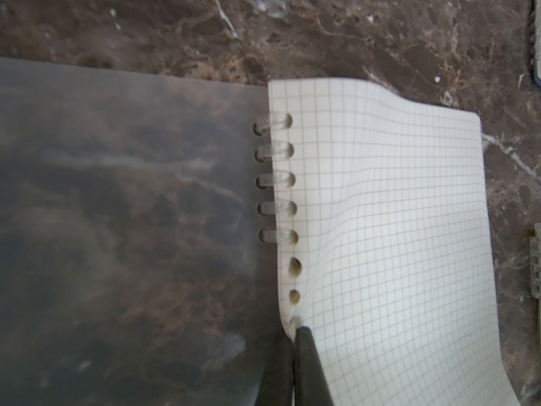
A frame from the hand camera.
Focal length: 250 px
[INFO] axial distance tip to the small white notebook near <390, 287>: 1.0 inches.
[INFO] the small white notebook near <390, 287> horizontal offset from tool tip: 1.9 inches right.
